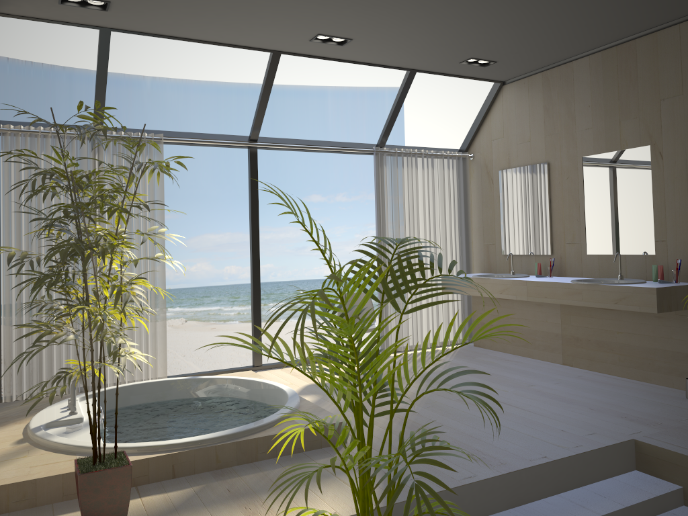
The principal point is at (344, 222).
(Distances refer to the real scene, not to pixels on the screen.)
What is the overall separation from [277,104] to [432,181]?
34.9 ft

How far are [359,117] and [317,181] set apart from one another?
2.16m

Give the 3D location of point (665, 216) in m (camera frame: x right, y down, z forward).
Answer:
(2.48, -0.04, 4.58)

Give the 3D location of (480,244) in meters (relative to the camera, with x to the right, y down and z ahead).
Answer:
(1.49, 0.25, 6.46)

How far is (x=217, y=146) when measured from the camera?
5372mm

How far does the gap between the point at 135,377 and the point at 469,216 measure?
374cm

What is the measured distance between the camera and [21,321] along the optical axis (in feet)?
14.6

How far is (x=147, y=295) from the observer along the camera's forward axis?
16.0 ft

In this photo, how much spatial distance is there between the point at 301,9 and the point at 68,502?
126 inches

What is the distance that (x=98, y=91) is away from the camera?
4645 millimetres

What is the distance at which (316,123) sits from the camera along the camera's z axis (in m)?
16.4

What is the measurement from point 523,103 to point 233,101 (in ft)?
36.9

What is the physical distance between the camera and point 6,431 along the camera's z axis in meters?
3.37

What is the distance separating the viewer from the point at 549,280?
5.07 m

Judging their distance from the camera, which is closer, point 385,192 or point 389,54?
point 389,54

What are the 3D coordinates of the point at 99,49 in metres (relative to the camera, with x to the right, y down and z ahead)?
(-1.82, -1.29, 4.43)

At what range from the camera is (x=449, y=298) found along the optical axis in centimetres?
637

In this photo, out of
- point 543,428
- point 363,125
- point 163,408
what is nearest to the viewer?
point 543,428

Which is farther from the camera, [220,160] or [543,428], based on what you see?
[220,160]

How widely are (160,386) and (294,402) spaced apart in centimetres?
127

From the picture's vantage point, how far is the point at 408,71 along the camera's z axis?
562cm

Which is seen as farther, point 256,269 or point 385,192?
point 385,192

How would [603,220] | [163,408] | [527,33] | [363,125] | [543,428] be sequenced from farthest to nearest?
[363,125], [603,220], [527,33], [163,408], [543,428]
